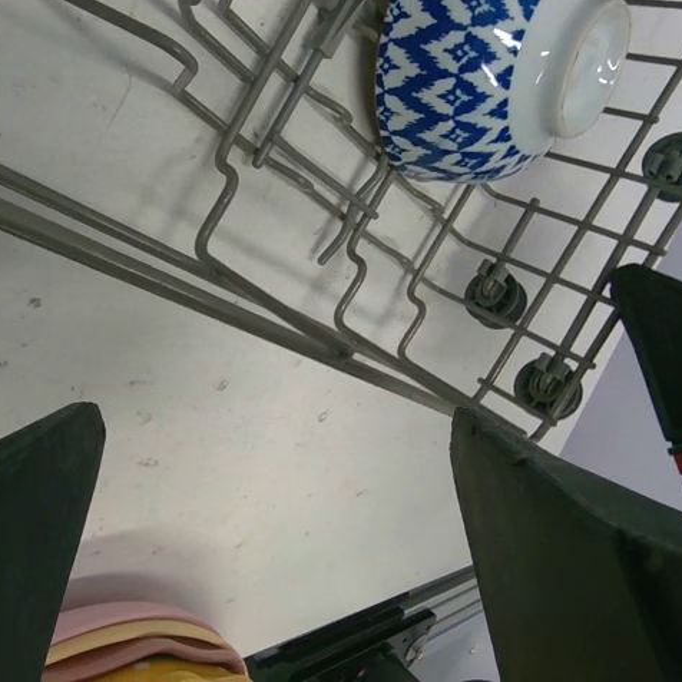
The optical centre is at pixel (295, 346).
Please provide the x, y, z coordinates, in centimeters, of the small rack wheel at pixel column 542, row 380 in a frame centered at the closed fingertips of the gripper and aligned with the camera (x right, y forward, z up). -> (12.0, 14.0, 0.1)
